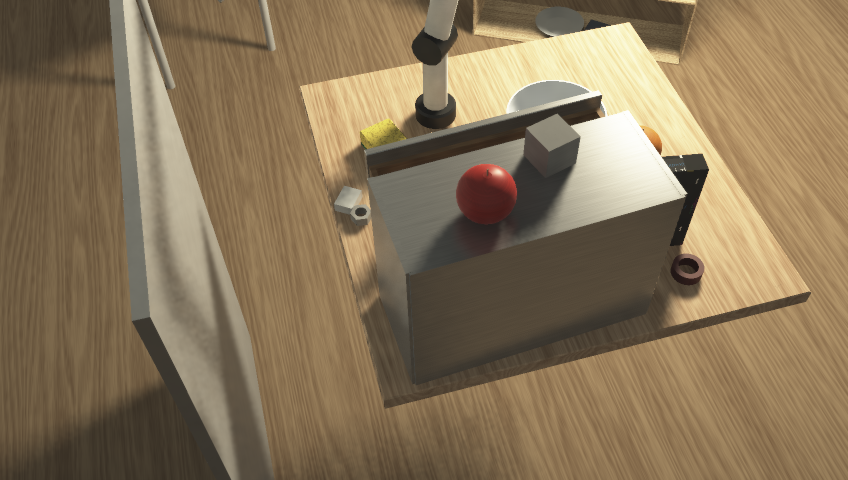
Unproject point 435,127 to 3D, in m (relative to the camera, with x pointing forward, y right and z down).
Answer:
(1.587, 0.021, -0.209)

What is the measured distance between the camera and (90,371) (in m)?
2.25

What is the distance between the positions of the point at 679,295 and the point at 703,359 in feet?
3.19

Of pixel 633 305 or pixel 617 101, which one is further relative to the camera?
pixel 617 101

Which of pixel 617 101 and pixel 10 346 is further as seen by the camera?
pixel 10 346

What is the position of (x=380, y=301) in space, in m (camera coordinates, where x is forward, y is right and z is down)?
(1.359, -0.069, 0.098)

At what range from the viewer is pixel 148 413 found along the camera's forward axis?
217.6 cm

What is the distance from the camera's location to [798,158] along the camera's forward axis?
8.787 ft

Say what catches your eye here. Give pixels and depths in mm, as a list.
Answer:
- block (347,199): 1469 mm
- cube (551,145): 1106 mm

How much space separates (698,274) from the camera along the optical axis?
1356mm

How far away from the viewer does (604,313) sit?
1288 mm

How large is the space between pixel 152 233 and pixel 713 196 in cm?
93.9

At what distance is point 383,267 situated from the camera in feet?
4.03

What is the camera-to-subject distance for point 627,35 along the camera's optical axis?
1.75 metres

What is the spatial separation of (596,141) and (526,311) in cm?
25.7

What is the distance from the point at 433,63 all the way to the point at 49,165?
5.711 ft

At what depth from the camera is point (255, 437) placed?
1.82 m

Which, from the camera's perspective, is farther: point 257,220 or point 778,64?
point 778,64
